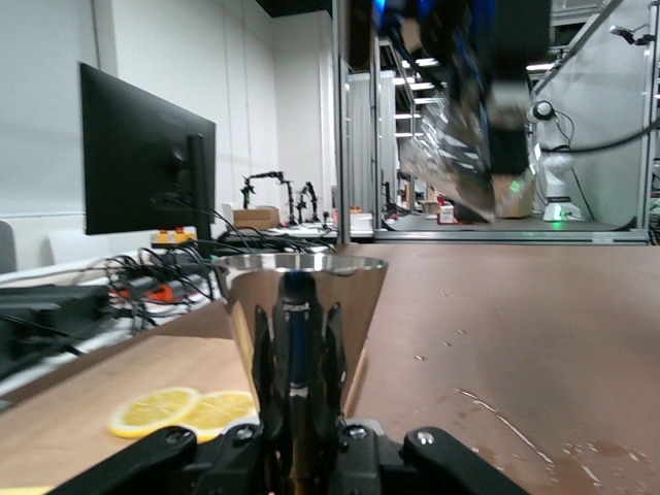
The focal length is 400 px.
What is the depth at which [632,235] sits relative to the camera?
1.65 meters

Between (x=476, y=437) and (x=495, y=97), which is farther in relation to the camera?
(x=476, y=437)

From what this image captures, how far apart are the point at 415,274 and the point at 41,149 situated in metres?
2.41

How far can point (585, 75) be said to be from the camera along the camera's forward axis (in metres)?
2.41

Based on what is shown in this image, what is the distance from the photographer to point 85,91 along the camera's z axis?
71.6cm

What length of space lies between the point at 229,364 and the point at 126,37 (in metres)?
3.17

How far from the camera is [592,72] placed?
229.7cm

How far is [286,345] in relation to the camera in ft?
0.32

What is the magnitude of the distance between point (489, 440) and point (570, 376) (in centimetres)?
14.0

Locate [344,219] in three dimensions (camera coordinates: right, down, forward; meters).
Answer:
(0.039, -0.115, 1.417)

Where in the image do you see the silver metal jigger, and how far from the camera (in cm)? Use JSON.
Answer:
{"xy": [297, 340], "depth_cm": 9.8}

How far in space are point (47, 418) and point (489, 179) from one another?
1.089 ft

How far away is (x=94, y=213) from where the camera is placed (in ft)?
2.45

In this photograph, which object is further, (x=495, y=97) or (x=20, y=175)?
(x=20, y=175)

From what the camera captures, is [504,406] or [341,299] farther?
[504,406]

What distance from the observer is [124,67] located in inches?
107.22

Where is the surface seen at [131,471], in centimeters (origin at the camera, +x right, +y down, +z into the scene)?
(-5.0, 5.4, 9.8)

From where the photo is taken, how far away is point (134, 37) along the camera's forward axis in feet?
9.25
